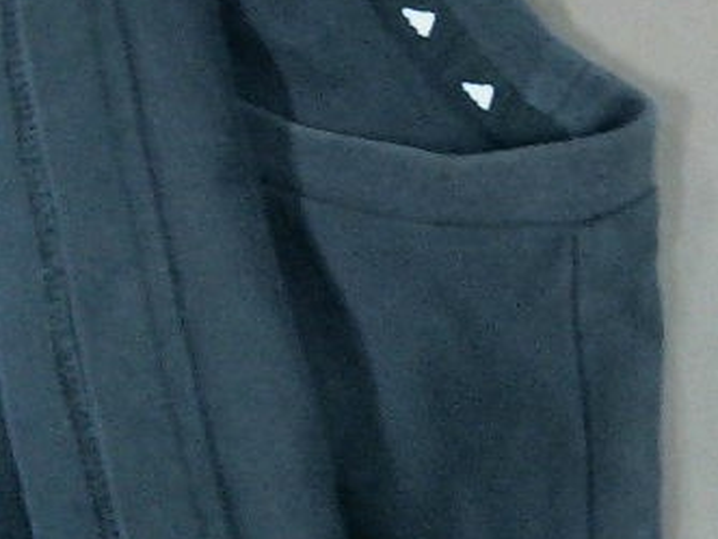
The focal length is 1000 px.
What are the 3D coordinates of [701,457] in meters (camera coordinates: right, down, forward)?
(0.067, 0.037, 0.198)

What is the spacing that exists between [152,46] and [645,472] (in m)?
0.14

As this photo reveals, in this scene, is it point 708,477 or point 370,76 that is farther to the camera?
point 370,76

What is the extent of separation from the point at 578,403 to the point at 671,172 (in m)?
0.05

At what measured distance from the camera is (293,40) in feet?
0.77

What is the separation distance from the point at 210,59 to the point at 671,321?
0.11 meters

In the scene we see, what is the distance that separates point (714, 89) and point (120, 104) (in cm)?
12.5

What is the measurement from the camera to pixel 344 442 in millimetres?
220

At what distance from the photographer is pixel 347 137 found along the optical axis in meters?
0.22

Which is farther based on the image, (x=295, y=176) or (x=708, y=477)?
(x=295, y=176)

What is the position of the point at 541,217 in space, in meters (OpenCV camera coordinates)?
(0.039, -0.011, 0.212)

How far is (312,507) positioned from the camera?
0.21 meters

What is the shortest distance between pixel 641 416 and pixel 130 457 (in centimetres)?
10.5

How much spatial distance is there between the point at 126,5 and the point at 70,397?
8.6cm

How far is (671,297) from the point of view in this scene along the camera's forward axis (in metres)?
0.20

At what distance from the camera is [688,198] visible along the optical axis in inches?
8.08

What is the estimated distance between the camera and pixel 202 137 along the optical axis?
0.704 ft

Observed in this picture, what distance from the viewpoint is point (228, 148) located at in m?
0.22

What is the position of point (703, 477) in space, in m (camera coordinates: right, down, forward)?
(0.067, 0.040, 0.197)

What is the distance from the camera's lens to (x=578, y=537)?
207 millimetres
